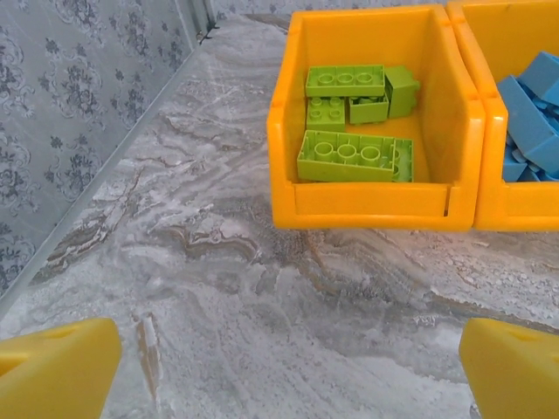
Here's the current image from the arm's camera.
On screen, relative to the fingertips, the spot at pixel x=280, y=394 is lower.
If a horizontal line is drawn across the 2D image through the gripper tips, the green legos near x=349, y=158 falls above it.
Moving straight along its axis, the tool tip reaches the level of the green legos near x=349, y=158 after 15.6 centimeters.
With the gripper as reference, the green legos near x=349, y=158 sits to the right.
